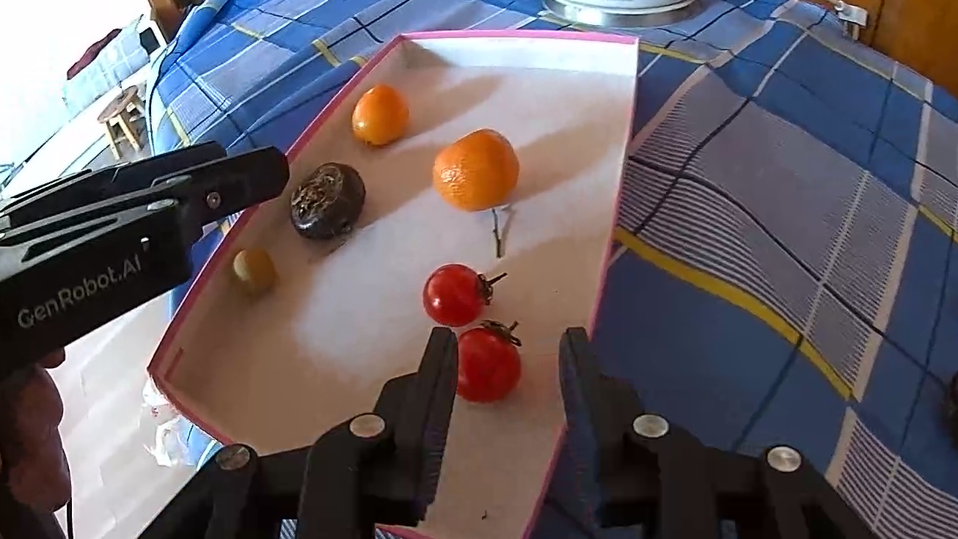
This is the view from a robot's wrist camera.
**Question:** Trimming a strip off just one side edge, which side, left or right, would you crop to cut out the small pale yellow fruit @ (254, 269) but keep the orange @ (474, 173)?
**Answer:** left

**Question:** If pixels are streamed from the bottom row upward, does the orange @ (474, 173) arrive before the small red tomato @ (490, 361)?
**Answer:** no

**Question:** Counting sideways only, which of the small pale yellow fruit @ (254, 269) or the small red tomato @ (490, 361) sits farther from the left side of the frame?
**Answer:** the small red tomato

